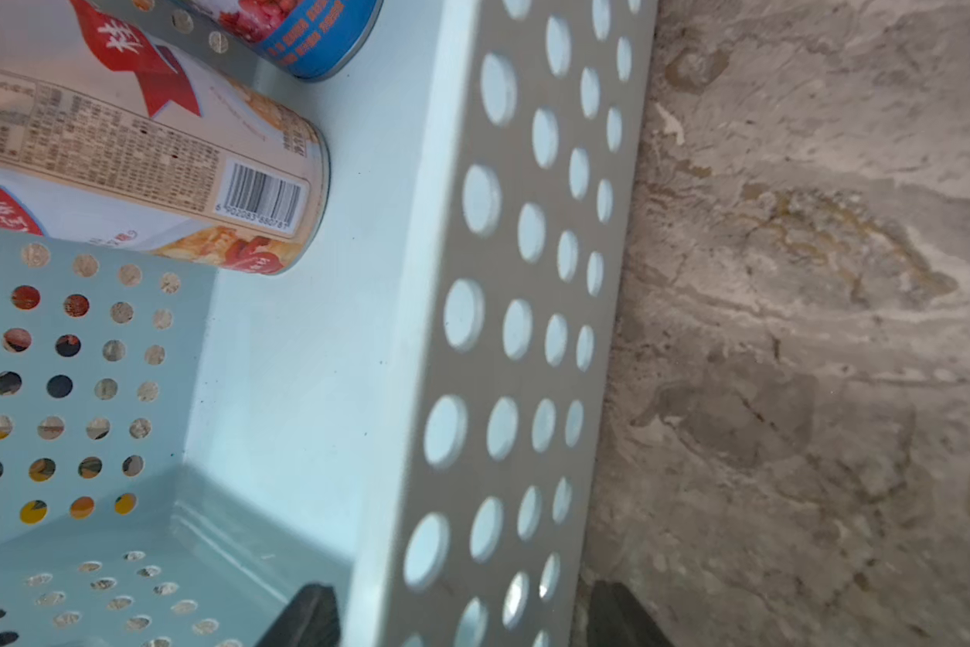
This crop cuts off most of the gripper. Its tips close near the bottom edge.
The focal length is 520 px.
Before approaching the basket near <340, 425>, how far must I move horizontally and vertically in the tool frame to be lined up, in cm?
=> Move the gripper 4.7 cm left and 2.7 cm down.
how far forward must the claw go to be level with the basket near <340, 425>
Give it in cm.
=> 8.5 cm or so.
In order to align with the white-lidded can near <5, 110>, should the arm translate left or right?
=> Left, no doubt.
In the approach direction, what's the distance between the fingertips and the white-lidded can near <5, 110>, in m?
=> About 0.072 m along the axis.
